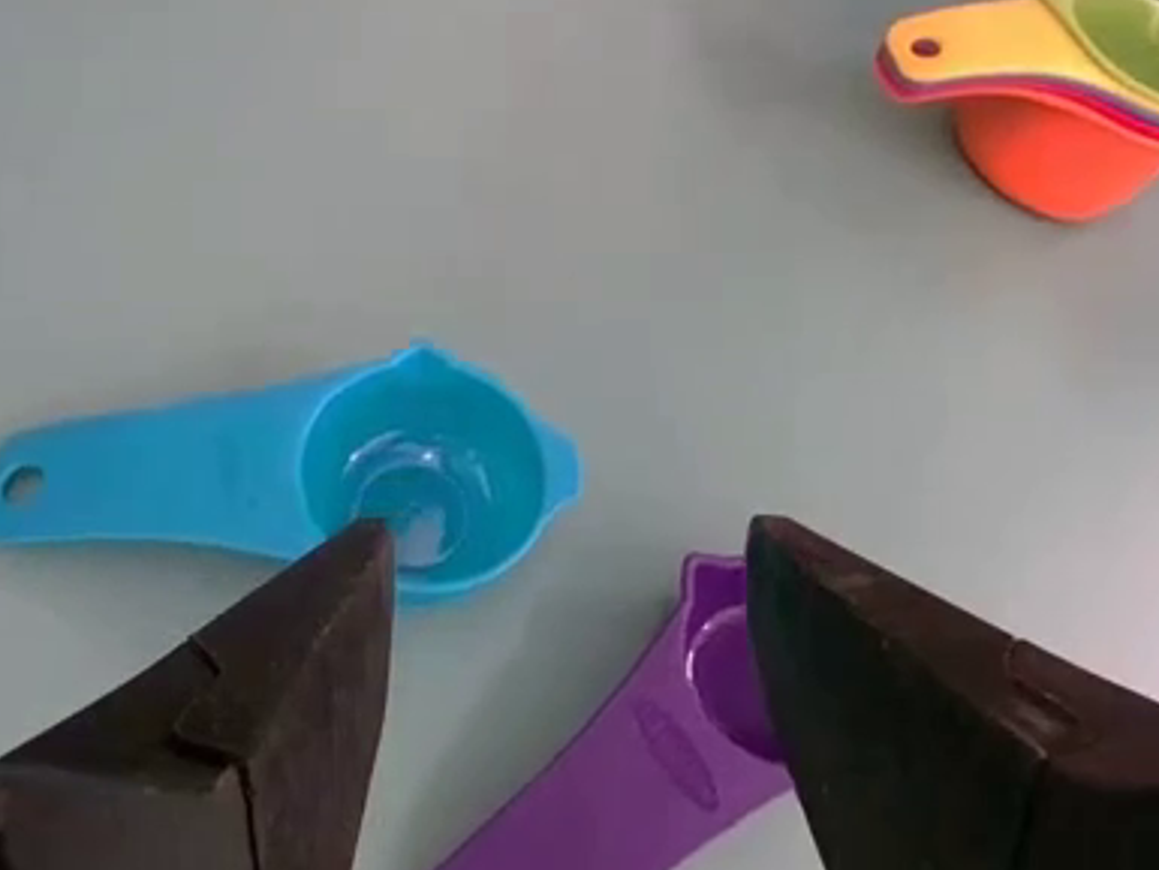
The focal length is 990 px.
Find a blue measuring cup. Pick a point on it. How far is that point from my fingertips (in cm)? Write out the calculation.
Where the fingertips would meet: at (599, 581), depth ≈ 10.9 cm
Blue measuring cup: at (401, 441), depth ≈ 25.1 cm
Ahead = object depth - fingertip depth = 25.1 - 10.9 = 14.2 cm
Right of the fingertips ≈ -3.7 cm
Down from the fingertips ≈ -1.2 cm
Total distance = √(ahead² + right² + down²) = √(14.2² + (-3.7)² + (-1.2)²) = 14.7 cm
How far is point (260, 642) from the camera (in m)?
0.07
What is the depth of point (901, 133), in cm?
39.7
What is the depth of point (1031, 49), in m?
0.34
